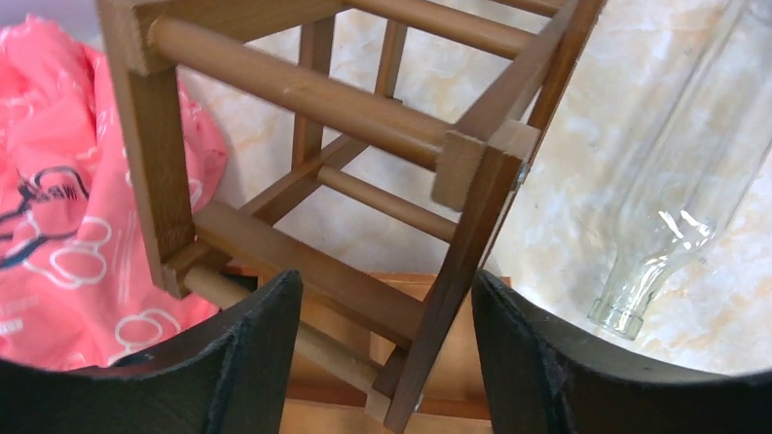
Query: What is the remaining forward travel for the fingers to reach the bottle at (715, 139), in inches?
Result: 6.3in.
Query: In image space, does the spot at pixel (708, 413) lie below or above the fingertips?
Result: Below.
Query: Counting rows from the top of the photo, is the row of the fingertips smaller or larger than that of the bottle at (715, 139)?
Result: Larger.
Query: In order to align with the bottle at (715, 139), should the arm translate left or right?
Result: Right.
